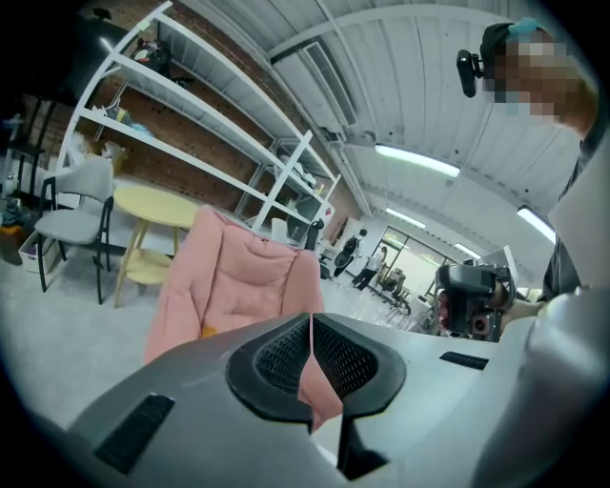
camera range to the spot at pixel column 365, row 293 (centimeters) ... 401
Euclidean the spot at pixel column 384, row 292–the spot at pixel column 313, row 214 (centimeters) ... 377
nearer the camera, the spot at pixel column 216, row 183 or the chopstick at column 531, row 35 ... Not in this picture.
